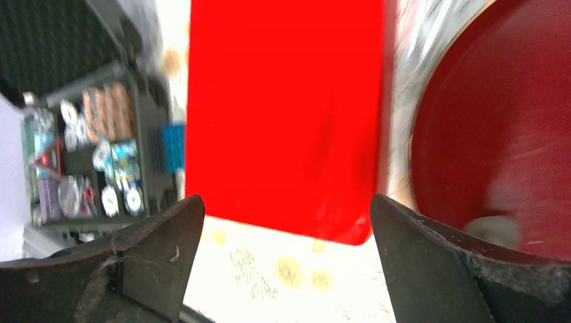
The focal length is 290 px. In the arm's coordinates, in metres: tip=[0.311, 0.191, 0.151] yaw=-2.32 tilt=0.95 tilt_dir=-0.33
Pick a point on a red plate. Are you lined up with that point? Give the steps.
Red plate: pixel (286, 129)
Spot straight below the gripper: (345, 184)
Offset right in the picture ≈ -0.052 m
Offset up in the picture ≈ 0.044 m
Picture right, in the arm's axes = (cos(yaw), sin(yaw)) = (cos(-2.32), sin(-2.32)) = (-0.681, -0.732)
Picture up, in the arm's axes = (-sin(yaw), cos(yaw)) = (0.732, -0.681)
Move = offset right × picture right + offset up × picture up = -0.052 × (-0.681, -0.732) + 0.044 × (0.732, -0.681) = (0.068, 0.008) m
Goal = tip + move = (0.311, 0.191) + (0.068, 0.008) = (0.379, 0.199) m
Distance to move = √(0.068² + 0.008²) = 0.068 m
Lined up (within 0.02 m)? 0.068 ≥ 0.02, so no
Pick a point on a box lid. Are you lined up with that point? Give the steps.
Box lid: pixel (64, 36)
Spot straight below the gripper: (345, 184)
Offset right in the picture ≈ -0.401 m
Offset up in the picture ≈ 0.189 m
Picture right, in the arm's axes = (cos(yaw), sin(yaw)) = (cos(-2.32), sin(-2.32)) = (-0.681, -0.732)
Picture up, in the arm's axes = (-sin(yaw), cos(yaw)) = (0.732, -0.681)
Move = offset right × picture right + offset up × picture up = -0.401 × (-0.681, -0.732) + 0.189 × (0.732, -0.681) = (0.411, 0.165) m
Goal = tip + move = (0.311, 0.191) + (0.411, 0.165) = (0.722, 0.356) m
Distance to move = √(0.411² + 0.165²) = 0.443 m
Lined up (within 0.02 m)? 0.443 ≥ 0.02, so no
